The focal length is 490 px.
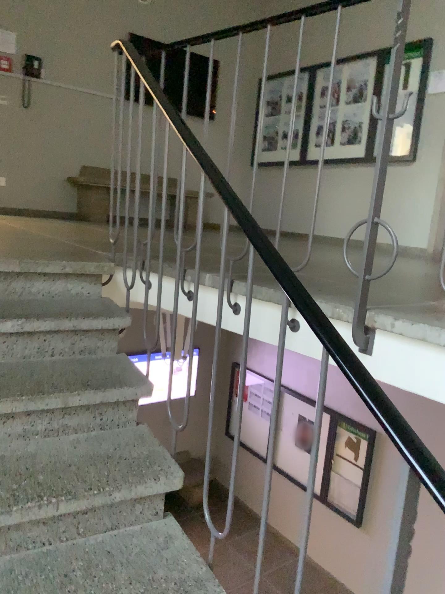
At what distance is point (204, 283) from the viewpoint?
2059 millimetres

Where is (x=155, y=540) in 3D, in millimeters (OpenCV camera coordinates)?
(-183, 690, 1366)

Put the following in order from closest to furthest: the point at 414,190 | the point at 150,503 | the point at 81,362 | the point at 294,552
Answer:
the point at 294,552 < the point at 150,503 < the point at 81,362 < the point at 414,190

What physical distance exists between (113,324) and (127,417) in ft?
1.28

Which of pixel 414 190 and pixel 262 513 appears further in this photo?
pixel 414 190

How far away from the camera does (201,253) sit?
218cm

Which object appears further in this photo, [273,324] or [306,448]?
[273,324]

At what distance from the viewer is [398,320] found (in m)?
1.50

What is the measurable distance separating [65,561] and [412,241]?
434cm

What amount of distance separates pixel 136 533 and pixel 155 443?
295 mm

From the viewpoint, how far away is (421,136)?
15.1ft

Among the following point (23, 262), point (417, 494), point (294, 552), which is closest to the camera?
point (417, 494)

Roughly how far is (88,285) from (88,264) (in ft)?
0.32

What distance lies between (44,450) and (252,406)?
70 centimetres

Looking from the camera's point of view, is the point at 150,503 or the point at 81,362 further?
the point at 81,362

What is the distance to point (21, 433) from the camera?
59.9 inches

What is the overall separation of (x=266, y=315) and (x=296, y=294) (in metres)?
0.75

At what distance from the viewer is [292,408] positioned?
1.01 meters

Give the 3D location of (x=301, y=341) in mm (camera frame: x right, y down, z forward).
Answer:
(278, 176, 1724)

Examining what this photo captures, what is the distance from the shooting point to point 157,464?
4.85 ft

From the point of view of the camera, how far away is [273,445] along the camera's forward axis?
3.54 ft

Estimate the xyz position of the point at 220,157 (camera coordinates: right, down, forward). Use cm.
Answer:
(-1, -50, 187)

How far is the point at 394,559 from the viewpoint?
79 centimetres
